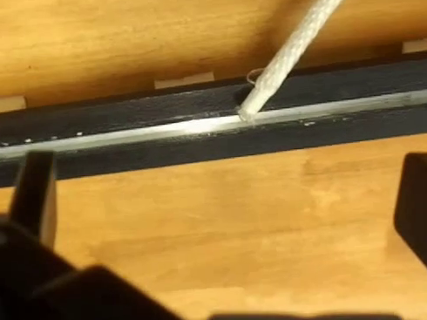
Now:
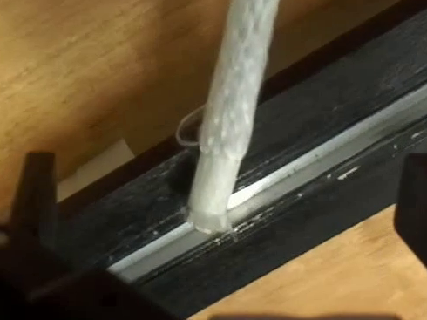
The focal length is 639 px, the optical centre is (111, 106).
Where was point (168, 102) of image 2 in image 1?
[241, 62]
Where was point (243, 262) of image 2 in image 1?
[248, 143]
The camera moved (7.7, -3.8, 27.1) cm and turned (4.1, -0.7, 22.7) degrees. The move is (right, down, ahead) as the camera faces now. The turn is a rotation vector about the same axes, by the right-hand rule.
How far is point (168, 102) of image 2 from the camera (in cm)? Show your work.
Same point in image 1: (241, 62)
Lens distortion: small
Corrected for the turn = (241, 62) rotated by (-4.1, 0.7, -22.7) degrees = (230, 58)
Parallax in x = 230 - 168 = 62 px
Pixels from centre = 230 - 111 = 119 px
Depth = (focal length * move right - pixels from centre * move ahead) / parallax = (639 * 7.7 - 119 * 27.1) / 62 = (4920.3 - 3224.9) / 62 = 1695.4 / 62 = 27.3 cm
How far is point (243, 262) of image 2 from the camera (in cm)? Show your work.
Same point in image 1: (248, 143)
Lens distortion: small
Corrected for the turn = (248, 143) rotated by (-4.1, 0.7, -22.7) degrees = (269, 130)
Parallax in y = 130 - 262 = -132 px
Pixels from centre = 130 - 106 = 24 px
Depth = (focal length * move down - pixels from centre * move ahead) / parallax = (639 * (-3.8) - 24 * 27.1) / (-132) = (-2428.2 - 650.4) / (-132) = -3078.6 / (-132) = 23.3 cm
